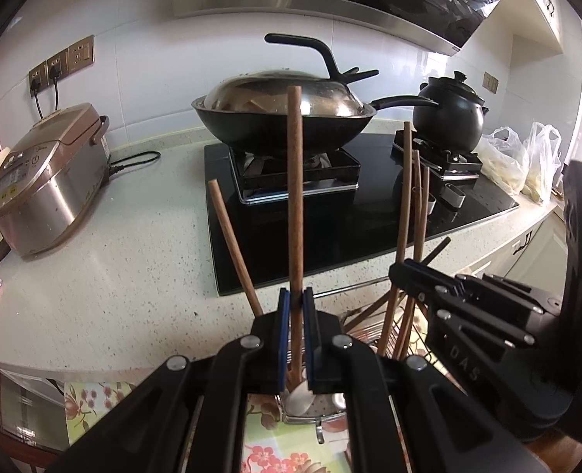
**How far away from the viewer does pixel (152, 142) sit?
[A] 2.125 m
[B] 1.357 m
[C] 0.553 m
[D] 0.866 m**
[C] 0.553 m

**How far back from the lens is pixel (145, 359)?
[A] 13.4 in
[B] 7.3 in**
[B] 7.3 in

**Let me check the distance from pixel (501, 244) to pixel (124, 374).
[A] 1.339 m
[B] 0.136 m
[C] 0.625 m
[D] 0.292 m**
[C] 0.625 m

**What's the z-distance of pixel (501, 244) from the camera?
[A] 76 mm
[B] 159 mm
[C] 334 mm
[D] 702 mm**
[C] 334 mm

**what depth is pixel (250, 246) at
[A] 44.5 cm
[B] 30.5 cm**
[B] 30.5 cm

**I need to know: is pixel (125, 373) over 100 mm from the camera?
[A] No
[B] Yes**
[B] Yes

